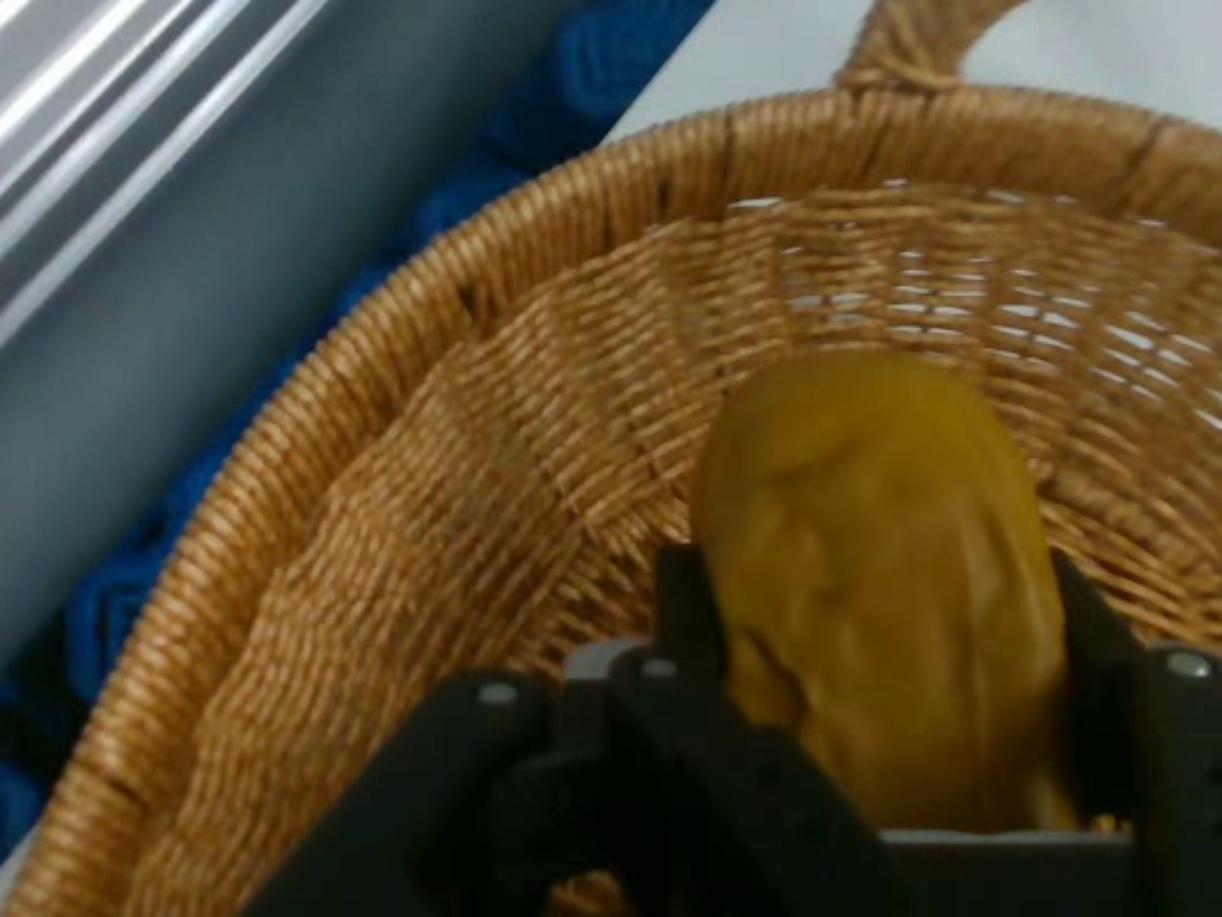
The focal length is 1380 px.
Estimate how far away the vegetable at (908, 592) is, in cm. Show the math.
Actual span ≈ 3.8 cm
Endpoints: (719, 606), (1057, 582)
Apparent span = sqrt((1057 - 719)^2 + (606 - 582)^2) = 339 px
Depth = focal length * actual span / apparent span = 1380 * 3.8 / 339 = 15.5 cm
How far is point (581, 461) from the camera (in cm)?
27.8
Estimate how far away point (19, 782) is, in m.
0.52
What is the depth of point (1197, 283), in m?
0.26
